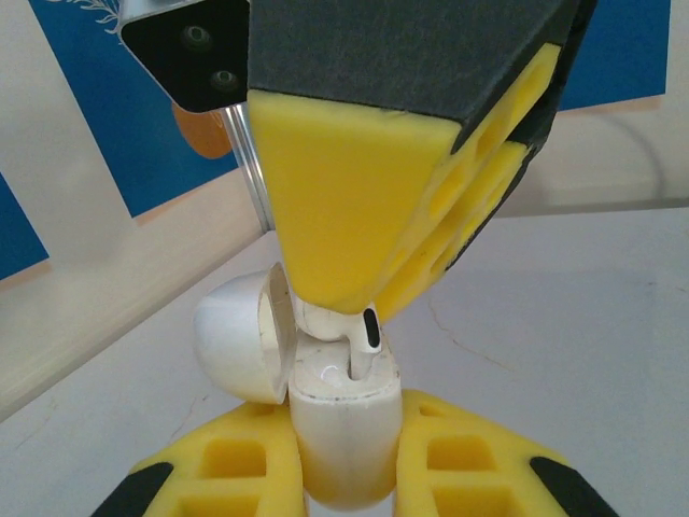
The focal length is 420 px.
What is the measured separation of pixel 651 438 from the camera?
0.254m

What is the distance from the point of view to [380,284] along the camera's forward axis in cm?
7.5

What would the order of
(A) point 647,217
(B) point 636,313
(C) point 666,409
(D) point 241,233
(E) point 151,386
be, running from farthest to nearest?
(D) point 241,233
(A) point 647,217
(E) point 151,386
(B) point 636,313
(C) point 666,409

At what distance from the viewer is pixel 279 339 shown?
0.079m

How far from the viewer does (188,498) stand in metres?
0.062

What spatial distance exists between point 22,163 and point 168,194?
20.3 centimetres

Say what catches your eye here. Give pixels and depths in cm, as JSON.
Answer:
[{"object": "white charging case", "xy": [345, 442], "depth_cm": 7.5}]

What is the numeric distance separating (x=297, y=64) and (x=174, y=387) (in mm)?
431

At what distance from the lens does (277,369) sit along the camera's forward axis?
7.7cm

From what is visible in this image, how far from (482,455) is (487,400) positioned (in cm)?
26.4

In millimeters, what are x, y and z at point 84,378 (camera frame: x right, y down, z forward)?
(-301, 140, 485)

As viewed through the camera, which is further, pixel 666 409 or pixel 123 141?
pixel 123 141

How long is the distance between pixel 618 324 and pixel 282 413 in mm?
359

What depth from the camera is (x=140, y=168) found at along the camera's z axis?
0.633 meters

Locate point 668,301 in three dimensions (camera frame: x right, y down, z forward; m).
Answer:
(0.278, 0.037, 0.360)

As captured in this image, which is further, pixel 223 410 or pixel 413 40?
pixel 223 410

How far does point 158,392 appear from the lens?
0.425m

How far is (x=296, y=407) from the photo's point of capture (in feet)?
0.253
